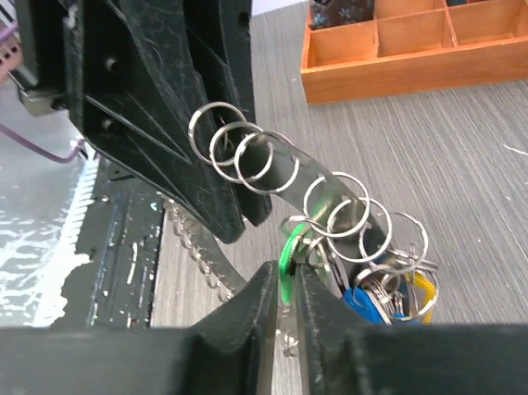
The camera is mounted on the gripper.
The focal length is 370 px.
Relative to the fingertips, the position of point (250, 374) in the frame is lower.
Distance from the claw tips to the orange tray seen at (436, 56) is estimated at 35.2 centimeters.
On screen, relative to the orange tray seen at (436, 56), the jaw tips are lower.
